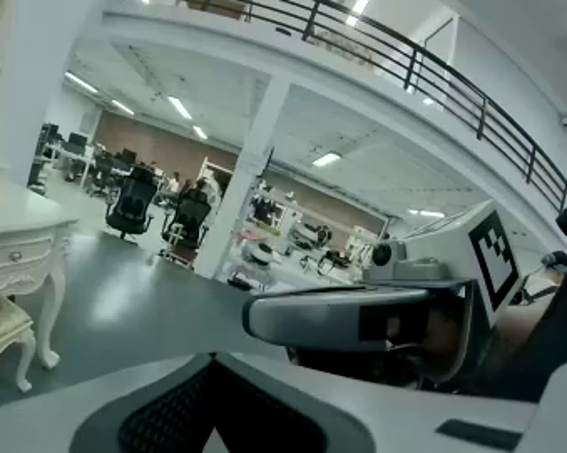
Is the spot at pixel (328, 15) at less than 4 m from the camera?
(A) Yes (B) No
A
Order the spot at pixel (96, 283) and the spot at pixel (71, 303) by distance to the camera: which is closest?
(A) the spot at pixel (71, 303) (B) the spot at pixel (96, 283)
A
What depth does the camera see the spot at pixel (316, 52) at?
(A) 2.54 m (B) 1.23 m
A
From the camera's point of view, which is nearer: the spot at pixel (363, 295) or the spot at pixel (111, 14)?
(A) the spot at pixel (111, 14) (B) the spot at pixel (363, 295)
B
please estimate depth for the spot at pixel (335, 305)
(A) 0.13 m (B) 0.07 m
A
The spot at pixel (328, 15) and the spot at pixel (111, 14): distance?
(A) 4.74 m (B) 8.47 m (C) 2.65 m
C
